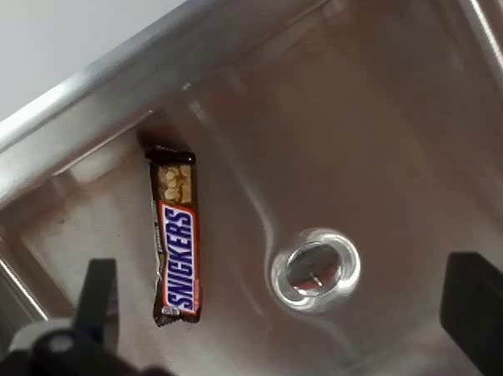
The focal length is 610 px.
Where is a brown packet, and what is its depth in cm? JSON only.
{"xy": [173, 164], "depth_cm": 40.1}
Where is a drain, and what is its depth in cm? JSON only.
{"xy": [317, 264], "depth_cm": 45.4}
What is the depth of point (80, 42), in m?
0.292
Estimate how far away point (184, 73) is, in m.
0.293
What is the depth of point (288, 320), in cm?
46.6
